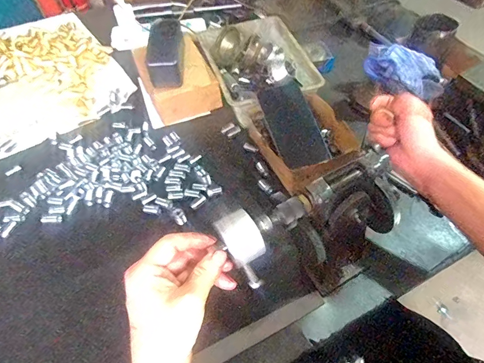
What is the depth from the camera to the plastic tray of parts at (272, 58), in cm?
68.9
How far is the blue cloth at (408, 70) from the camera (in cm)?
64.5
